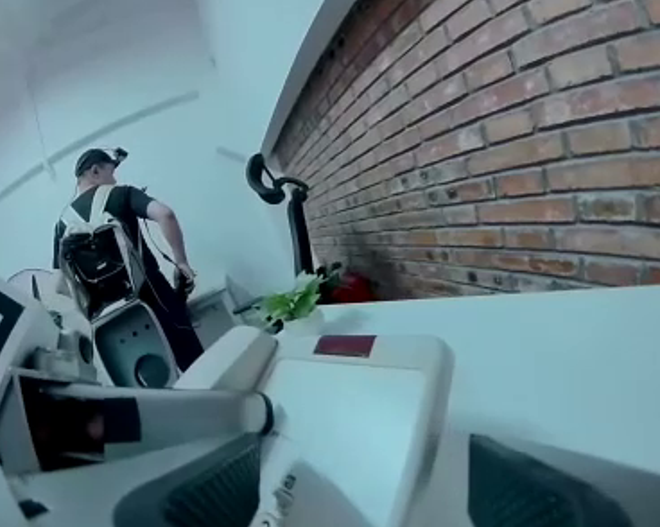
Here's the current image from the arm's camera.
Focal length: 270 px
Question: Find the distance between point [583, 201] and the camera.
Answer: 356 mm or so.

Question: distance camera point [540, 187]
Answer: About 426 mm from the camera.

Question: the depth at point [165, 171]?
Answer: 1821 mm or so.

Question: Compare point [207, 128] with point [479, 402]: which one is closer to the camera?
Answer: Point [479, 402] is closest.

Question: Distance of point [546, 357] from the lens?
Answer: About 171 mm.

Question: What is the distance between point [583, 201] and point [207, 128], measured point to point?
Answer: I get 2231 mm.

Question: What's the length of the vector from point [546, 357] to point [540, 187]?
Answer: Straight line: 406 mm.

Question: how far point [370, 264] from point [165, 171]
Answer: I get 1627 mm.

